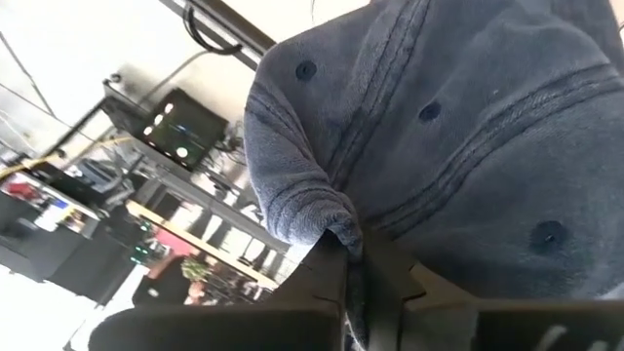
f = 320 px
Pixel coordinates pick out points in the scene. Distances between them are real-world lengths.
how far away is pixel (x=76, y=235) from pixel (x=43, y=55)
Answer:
157 cm
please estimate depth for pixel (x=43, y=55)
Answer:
265 cm
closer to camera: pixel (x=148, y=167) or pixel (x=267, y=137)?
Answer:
pixel (x=267, y=137)
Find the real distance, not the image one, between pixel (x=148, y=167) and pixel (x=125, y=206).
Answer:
38 cm
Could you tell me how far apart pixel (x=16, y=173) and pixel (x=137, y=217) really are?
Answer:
86 cm
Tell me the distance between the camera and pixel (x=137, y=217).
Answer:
251 cm
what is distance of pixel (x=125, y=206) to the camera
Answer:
262 cm
